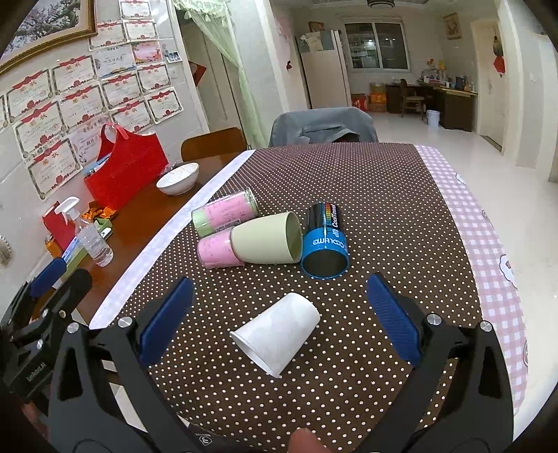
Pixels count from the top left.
Q1. Tell me the width of the blue-black cup at (324, 244) in the real world.
A1. 6.0 centimetres

Q2. Okay, and how long is the blue-black cup at (324, 244)?
A2. 11.7 centimetres

Q3. Which sits closer to the camera, the pale green cup at (268, 239) or the red bag, in this frame?
A3. The pale green cup

Q4. Which is closer: the pink-green cup at (225, 214), the blue-black cup at (324, 244)?
A4. The blue-black cup

Q5. Need the closer of the grey jacket and the white paper cup at (277, 332) to the camera.
A5. The white paper cup

